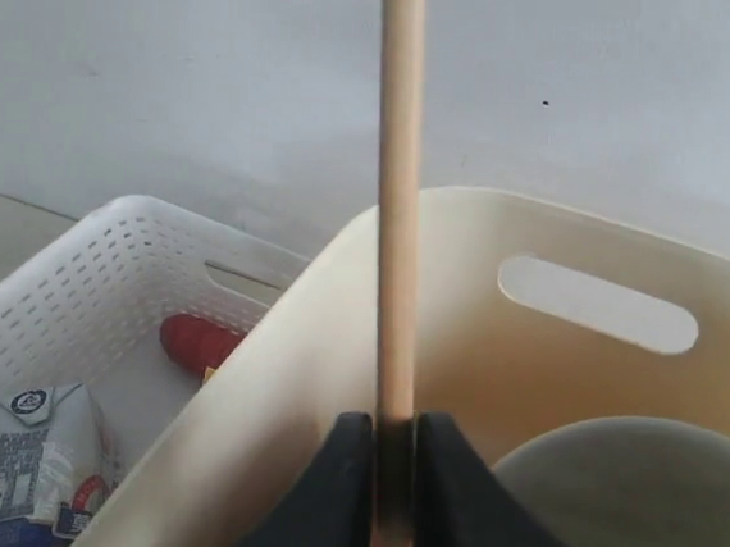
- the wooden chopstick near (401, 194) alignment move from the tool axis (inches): 0 right, 2 up
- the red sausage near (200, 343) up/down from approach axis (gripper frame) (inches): 3 down
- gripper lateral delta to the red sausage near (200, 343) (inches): 4 left
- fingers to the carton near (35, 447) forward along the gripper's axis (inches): 5
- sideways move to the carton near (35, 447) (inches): 6 left
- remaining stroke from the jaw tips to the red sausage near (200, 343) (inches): 8
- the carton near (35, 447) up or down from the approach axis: down
